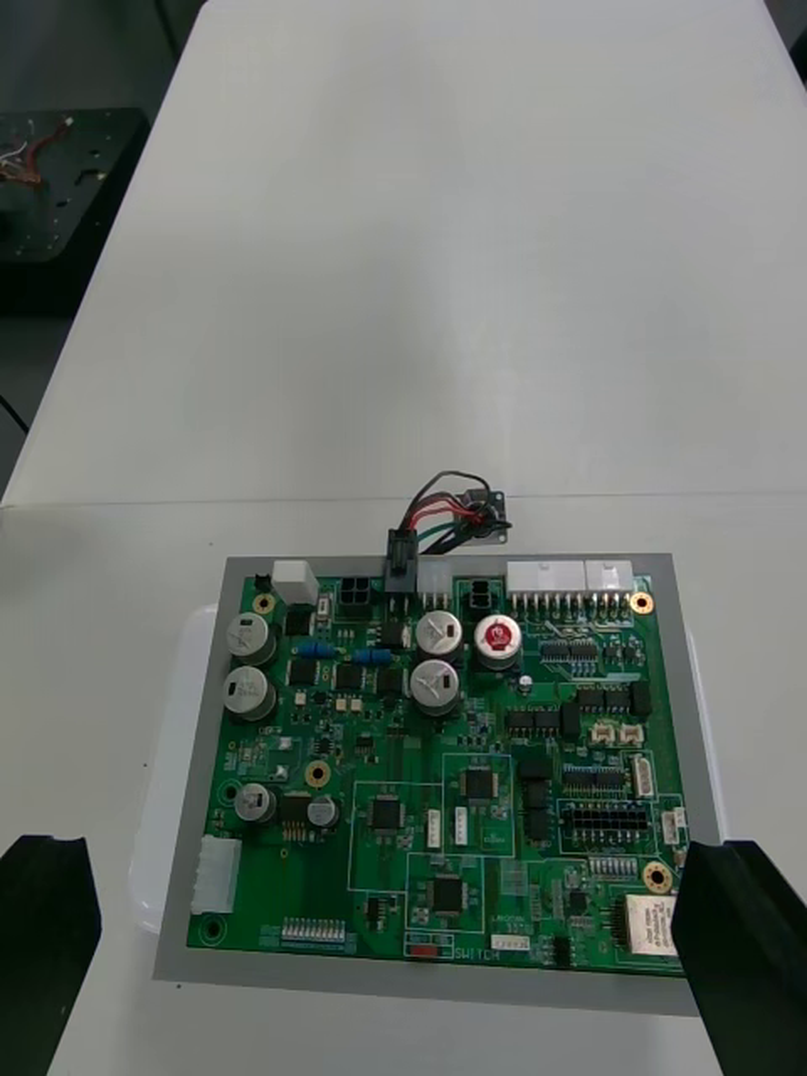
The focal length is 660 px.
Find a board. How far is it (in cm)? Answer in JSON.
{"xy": [542, 809], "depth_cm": 23.6}
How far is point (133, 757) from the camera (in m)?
0.401
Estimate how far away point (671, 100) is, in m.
0.697
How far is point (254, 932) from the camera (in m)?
0.230
